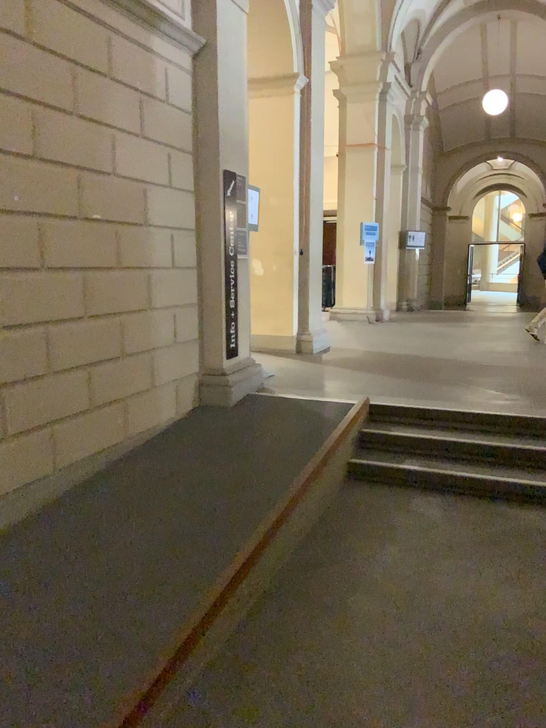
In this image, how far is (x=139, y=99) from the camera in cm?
393

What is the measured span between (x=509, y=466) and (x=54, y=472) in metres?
2.98

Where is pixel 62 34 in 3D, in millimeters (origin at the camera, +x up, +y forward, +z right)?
(1741, 3221, -1124)

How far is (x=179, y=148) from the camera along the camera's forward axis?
444cm

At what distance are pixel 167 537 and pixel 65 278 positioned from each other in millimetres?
1513

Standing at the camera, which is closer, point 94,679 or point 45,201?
point 94,679

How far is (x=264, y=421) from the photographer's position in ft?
14.8

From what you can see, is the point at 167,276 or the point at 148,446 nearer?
the point at 148,446

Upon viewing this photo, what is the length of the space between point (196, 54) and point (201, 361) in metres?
2.35

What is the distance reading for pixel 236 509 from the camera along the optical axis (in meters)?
3.18

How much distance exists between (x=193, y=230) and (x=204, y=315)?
68cm

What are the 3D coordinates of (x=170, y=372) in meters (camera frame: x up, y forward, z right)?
(-0.08, 4.48, -0.77)

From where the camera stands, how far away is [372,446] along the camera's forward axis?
4.55 metres

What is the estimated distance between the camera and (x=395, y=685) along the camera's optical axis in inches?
86.4

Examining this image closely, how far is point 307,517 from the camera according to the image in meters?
3.43

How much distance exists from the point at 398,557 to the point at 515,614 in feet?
2.14

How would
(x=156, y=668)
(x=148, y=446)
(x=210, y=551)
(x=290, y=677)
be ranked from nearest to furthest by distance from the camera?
(x=156, y=668) → (x=290, y=677) → (x=210, y=551) → (x=148, y=446)

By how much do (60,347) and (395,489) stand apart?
2.33m

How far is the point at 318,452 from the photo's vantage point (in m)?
3.72

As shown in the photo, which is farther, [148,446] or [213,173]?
[213,173]

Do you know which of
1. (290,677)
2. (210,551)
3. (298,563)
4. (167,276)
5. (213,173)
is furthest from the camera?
(213,173)

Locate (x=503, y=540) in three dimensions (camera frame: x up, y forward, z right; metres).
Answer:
(-0.98, 3.34, 1.26)

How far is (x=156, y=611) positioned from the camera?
7.86 ft
